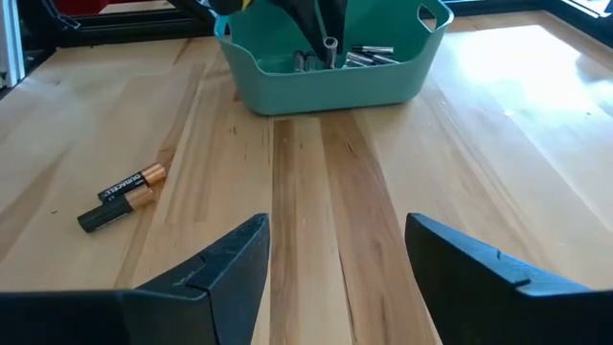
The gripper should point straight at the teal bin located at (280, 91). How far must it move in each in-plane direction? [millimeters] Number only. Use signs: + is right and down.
[-40, -26]

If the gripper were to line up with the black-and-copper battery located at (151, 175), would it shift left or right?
left

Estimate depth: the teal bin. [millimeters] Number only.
278

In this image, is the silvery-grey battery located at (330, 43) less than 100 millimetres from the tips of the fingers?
no

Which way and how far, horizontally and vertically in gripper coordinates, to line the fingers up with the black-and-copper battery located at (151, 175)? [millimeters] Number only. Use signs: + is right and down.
[-137, 32]

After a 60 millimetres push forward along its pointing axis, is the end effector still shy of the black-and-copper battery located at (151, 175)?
yes

